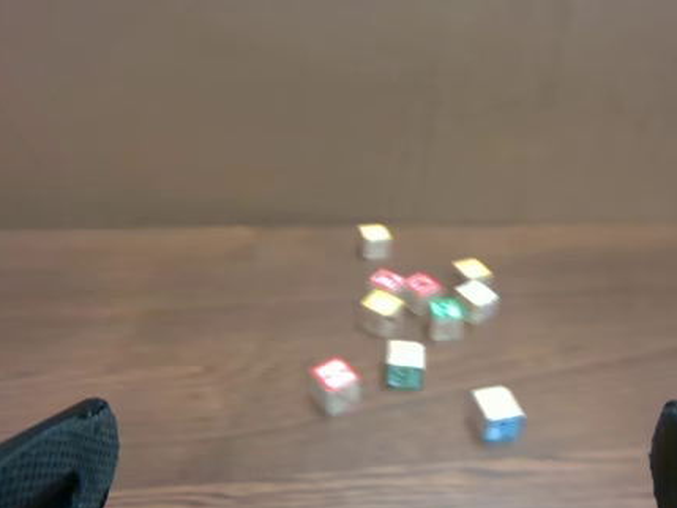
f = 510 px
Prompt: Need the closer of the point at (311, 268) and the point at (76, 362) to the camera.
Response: The point at (76, 362)

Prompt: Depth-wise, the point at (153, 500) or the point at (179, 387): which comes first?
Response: The point at (153, 500)

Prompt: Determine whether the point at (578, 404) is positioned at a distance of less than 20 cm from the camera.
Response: No

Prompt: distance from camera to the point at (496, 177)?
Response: About 67.8 cm

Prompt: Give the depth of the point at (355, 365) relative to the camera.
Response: About 48.6 cm

